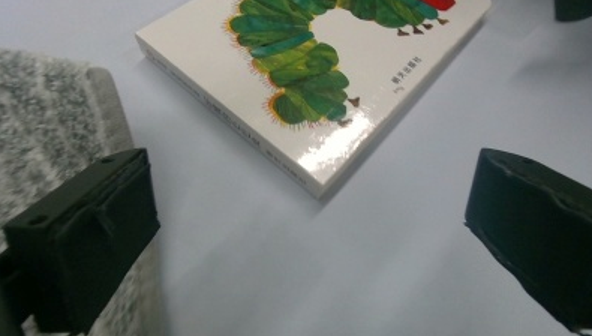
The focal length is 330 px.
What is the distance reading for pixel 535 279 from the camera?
71 millimetres

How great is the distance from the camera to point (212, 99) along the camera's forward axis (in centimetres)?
16.2

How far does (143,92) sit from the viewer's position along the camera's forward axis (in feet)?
0.563

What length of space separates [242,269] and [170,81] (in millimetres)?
109

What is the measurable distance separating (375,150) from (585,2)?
0.430 ft

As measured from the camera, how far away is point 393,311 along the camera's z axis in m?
0.132

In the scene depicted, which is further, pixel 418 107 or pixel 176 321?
pixel 418 107

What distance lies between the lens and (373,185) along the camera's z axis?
0.156 m

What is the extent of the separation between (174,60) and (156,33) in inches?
0.88

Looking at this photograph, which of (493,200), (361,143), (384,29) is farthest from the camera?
(384,29)

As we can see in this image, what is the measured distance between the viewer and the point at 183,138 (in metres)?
0.161

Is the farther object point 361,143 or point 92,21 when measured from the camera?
point 92,21

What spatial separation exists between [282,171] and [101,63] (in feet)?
0.396

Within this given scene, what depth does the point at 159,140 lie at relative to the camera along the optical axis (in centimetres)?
15.9

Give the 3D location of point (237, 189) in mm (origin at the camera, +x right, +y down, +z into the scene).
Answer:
(-27, 10, 151)

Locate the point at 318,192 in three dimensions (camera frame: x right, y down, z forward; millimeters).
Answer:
(10, 11, 147)

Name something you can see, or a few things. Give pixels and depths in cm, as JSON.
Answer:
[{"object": "book", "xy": [325, 68], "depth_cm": 17.0}]

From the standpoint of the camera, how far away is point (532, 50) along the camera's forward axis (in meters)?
0.205
